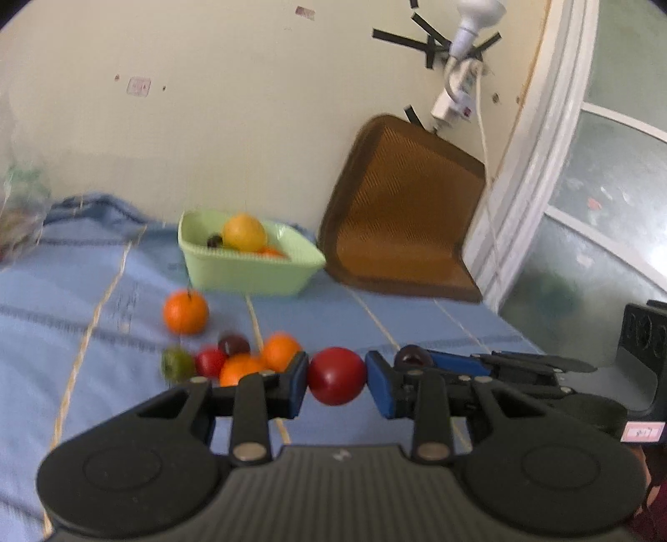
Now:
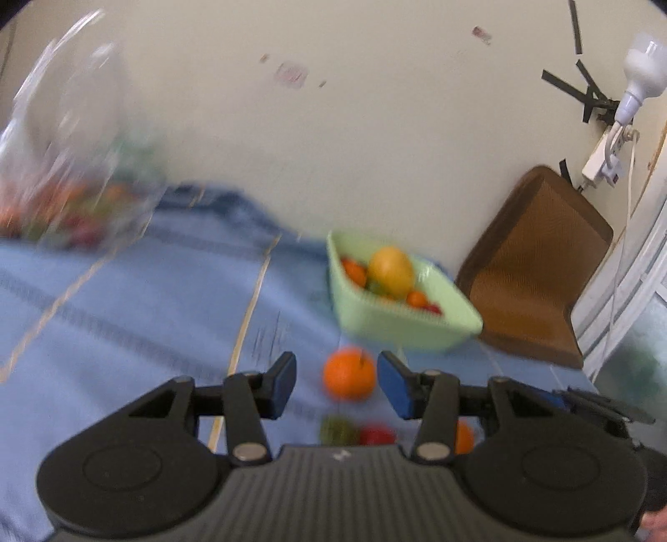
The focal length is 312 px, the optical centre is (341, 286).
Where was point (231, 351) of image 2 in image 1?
[94, 311]
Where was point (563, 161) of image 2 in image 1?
[409, 108]
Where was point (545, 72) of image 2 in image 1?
[376, 31]
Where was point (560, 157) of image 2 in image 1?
[404, 104]
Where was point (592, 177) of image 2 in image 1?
[442, 116]
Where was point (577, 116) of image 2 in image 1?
[419, 64]
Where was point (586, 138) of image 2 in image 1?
[431, 82]
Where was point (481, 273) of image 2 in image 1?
[343, 225]
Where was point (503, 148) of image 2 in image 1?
[340, 107]
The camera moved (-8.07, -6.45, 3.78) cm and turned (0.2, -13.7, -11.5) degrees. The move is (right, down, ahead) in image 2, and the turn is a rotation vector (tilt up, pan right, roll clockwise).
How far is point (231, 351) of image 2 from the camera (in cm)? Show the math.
Match in image 1: (94, 311)
Lens distortion: too large to triangulate
Depth ≈ 21.8 cm
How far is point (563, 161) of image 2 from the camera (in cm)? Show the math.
Match in image 1: (409, 108)
Lens distortion: too large to triangulate
Depth ≈ 39.1 cm
